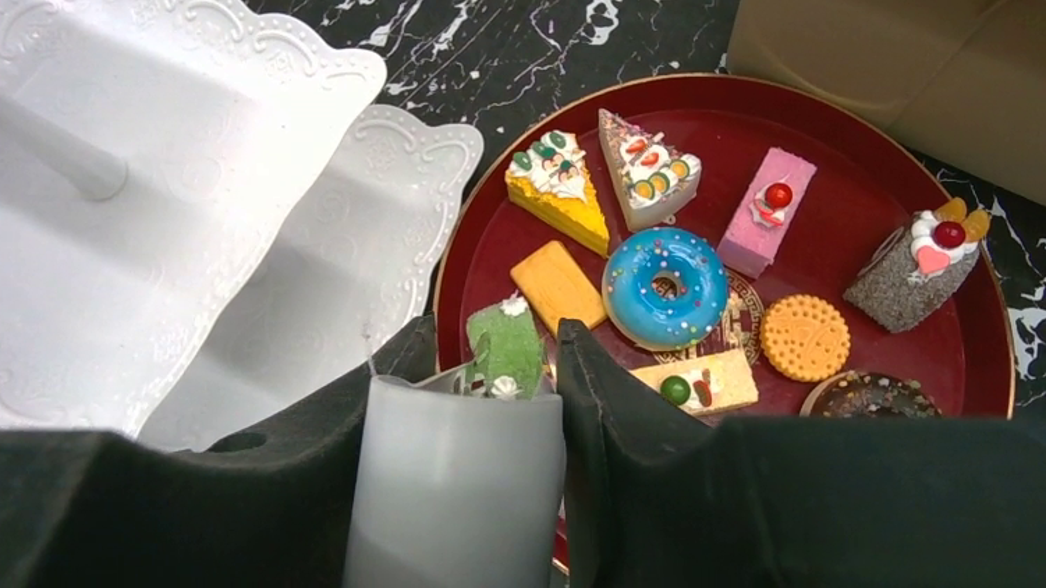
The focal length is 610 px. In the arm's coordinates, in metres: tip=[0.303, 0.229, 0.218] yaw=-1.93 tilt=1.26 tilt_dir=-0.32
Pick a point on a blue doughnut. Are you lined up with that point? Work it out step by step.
Blue doughnut: at (666, 323)
Where the gripper would land, going straight down: (548, 425)
Gap right in the picture ~ 0.065 m
Gap up in the picture ~ 0.047 m
Picture right, in the arm's axes = (cos(yaw), sin(yaw)) = (cos(-1.93), sin(-1.93)) = (-0.352, -0.936)
Picture up, in the arm's axes = (-sin(yaw), cos(yaw)) = (0.936, -0.352)
Move = gap right * picture right + gap up * picture up = 0.065 * (-0.352, -0.936) + 0.047 * (0.936, -0.352) = (0.021, -0.077) m
Goal = tip + move = (0.303, 0.229) + (0.021, -0.077) = (0.324, 0.152) m
Distance to move = sqrt(0.021**2 + (-0.077)**2) = 0.080 m
Lined up (within 0.02 m)? 0.080 >= 0.02, so no
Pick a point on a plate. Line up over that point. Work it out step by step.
Plate: at (202, 87)
Where the gripper would land, going straight down: (548, 425)
Gap right in the picture ~ -0.142 m
Gap up in the picture ~ 0.135 m
Picture right, in the arm's axes = (cos(yaw), sin(yaw)) = (cos(-1.93), sin(-1.93)) = (-0.352, -0.936)
Picture up, in the arm's axes = (-sin(yaw), cos(yaw)) = (0.936, -0.352)
Move = gap right * picture right + gap up * picture up = -0.142 * (-0.352, -0.936) + 0.135 * (0.936, -0.352) = (0.176, 0.085) m
Goal = tip + move = (0.303, 0.229) + (0.176, 0.085) = (0.479, 0.314) m
Distance to move = sqrt(0.176**2 + 0.085**2) = 0.195 m
Lined up to begin with (within 0.02 m)? 0.195 >= 0.02, so no
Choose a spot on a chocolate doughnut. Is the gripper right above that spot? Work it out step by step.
Chocolate doughnut: at (855, 393)
Where the gripper would land, going straight down: (548, 425)
Gap right in the picture ~ 0.154 m
Gap up in the picture ~ 0.009 m
Picture right, in the arm's axes = (cos(yaw), sin(yaw)) = (cos(-1.93), sin(-1.93)) = (-0.352, -0.936)
Picture up, in the arm's axes = (-sin(yaw), cos(yaw)) = (0.936, -0.352)
Move = gap right * picture right + gap up * picture up = 0.154 * (-0.352, -0.936) + 0.009 * (0.936, -0.352) = (-0.046, -0.147) m
Goal = tip + move = (0.303, 0.229) + (-0.046, -0.147) = (0.257, 0.082) m
Distance to move = sqrt((-0.046)**2 + (-0.147)**2) = 0.154 m
Lined up (within 0.02 m)? 0.154 >= 0.02, so no
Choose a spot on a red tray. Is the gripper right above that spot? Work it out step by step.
Red tray: at (723, 117)
Where the gripper would land, going straight down: (548, 425)
Gap right in the picture ~ 0.117 m
Gap up in the picture ~ 0.188 m
Picture right, in the arm's axes = (cos(yaw), sin(yaw)) = (cos(-1.93), sin(-1.93)) = (-0.352, -0.936)
Picture up, in the arm's axes = (-sin(yaw), cos(yaw)) = (0.936, -0.352)
Move = gap right * picture right + gap up * picture up = 0.117 * (-0.352, -0.936) + 0.188 * (0.936, -0.352) = (0.135, -0.176) m
Goal = tip + move = (0.303, 0.229) + (0.135, -0.176) = (0.438, 0.053) m
Distance to move = sqrt(0.135**2 + (-0.176)**2) = 0.222 m
Lined up (within 0.02 m)? 0.222 >= 0.02, so no
